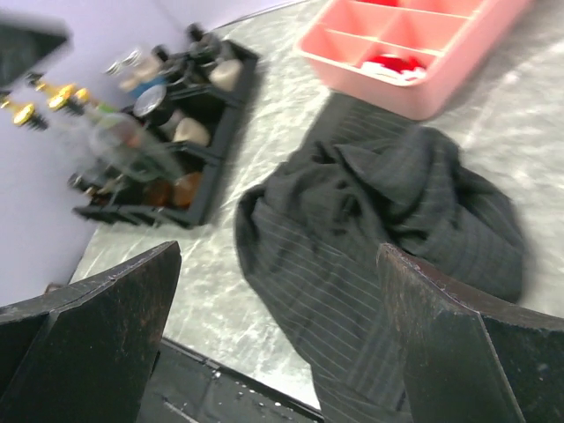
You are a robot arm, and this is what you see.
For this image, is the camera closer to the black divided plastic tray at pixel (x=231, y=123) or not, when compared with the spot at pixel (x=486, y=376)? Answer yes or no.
No.
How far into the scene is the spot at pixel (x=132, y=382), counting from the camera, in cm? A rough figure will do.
The camera is 11 cm from the spot at pixel (x=132, y=382).
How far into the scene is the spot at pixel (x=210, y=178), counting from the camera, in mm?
I'd say 572 mm.
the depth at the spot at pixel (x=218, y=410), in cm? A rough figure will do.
Somewhere near 42 cm.
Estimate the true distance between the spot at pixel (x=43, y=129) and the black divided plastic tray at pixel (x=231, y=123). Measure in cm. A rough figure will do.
My estimate is 28 cm.
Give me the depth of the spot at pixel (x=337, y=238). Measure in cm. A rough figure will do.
It's about 42 cm away.
